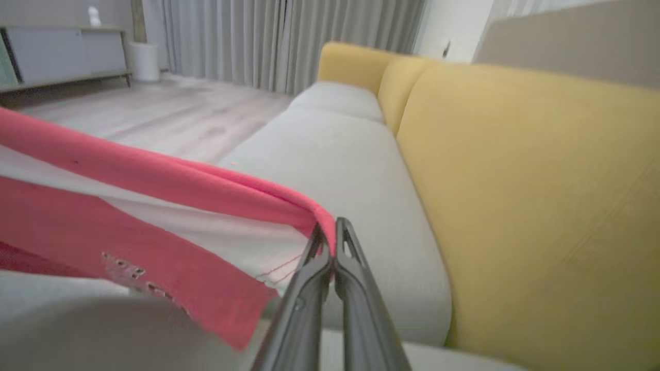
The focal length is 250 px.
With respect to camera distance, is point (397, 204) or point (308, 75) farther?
point (308, 75)

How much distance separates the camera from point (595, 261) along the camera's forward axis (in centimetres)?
28.0

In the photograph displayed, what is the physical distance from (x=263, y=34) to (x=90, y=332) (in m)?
3.499

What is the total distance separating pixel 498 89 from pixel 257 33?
127.59 inches

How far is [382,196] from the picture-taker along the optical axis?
1.996ft

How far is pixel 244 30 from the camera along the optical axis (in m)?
2.939

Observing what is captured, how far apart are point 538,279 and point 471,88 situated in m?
0.512

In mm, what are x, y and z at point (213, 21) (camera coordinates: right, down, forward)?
(-1374, -2174, 2910)

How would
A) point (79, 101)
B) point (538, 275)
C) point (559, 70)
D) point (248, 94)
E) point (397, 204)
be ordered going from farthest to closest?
1. point (248, 94)
2. point (79, 101)
3. point (559, 70)
4. point (397, 204)
5. point (538, 275)

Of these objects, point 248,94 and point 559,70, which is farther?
point 248,94

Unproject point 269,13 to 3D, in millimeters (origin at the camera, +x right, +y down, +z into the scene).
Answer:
(-693, -2201, 2835)

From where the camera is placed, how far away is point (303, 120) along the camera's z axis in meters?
1.015

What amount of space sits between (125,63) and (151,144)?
147.7 centimetres

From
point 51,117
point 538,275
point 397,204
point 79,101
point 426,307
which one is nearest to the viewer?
point 538,275

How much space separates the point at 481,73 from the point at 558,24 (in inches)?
15.17

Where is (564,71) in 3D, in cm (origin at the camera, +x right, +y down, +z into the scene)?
(68.0, -39.0, 70.2)

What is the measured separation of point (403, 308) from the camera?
40.8 cm

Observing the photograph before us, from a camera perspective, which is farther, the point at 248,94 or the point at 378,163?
the point at 248,94

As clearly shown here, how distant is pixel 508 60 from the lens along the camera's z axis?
997mm

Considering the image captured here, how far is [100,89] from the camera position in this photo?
2158 mm

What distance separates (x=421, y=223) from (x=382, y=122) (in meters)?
0.965

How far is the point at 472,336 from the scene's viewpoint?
1.352ft

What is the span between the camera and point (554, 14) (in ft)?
2.530
